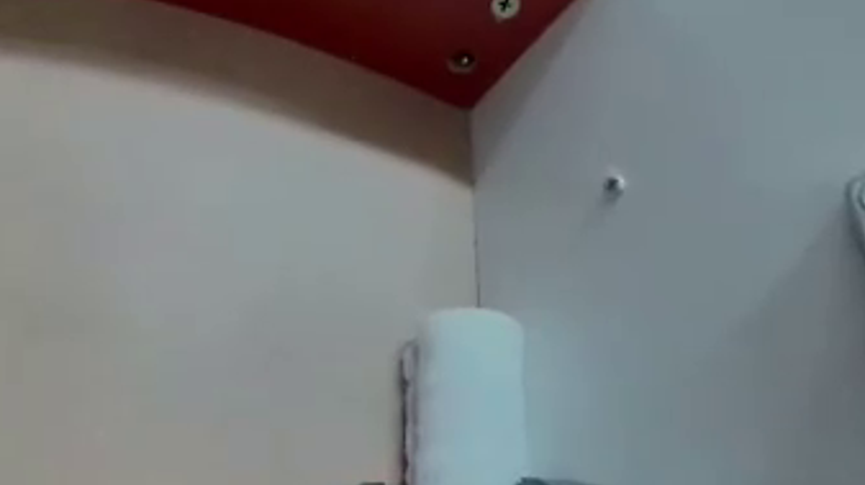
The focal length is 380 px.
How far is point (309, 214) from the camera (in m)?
0.12
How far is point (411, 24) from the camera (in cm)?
13.5
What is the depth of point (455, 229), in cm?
15.0
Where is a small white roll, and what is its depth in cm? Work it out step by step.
Position in the image: (465, 416)
Edge pixels: (404, 458), (527, 458)
Size in the image = 527 - 404 = 123 px
Physical size ~ 3.5 cm
Distance from the camera = focal length * physical size / size in the image = 380 * 3.5 / 123 = 10.8 cm
